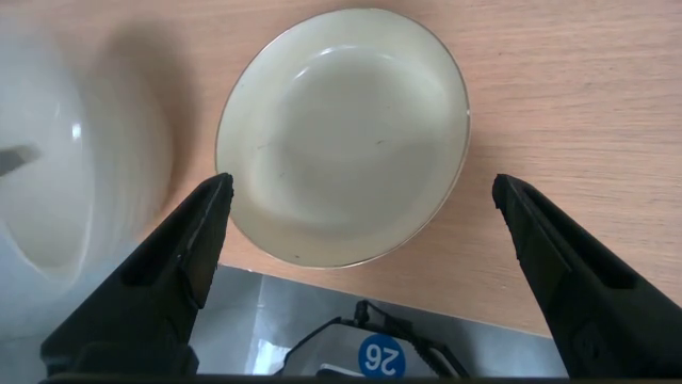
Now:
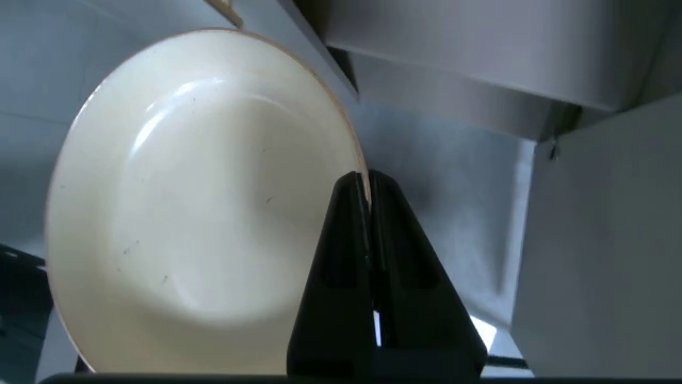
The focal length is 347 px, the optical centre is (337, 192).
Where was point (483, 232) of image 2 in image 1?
[550, 366]
